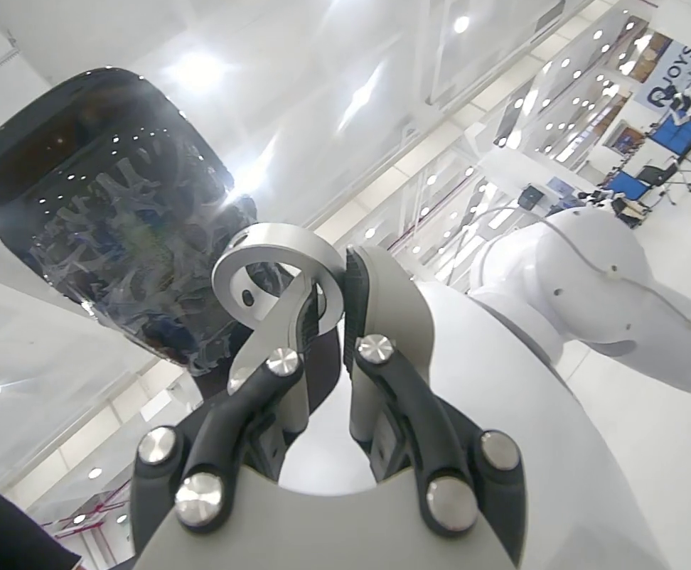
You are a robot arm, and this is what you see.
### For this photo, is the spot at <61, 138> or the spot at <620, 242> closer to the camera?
the spot at <61, 138>

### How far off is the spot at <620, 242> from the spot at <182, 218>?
approximately 367 millimetres

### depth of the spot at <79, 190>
approximately 201 millimetres

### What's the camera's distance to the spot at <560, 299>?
approximately 277 millimetres

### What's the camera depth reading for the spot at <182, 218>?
approximately 222 millimetres

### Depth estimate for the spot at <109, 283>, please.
approximately 217 millimetres

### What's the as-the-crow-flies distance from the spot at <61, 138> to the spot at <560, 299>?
approximately 392 millimetres

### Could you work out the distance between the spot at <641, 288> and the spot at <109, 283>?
approximately 429 millimetres

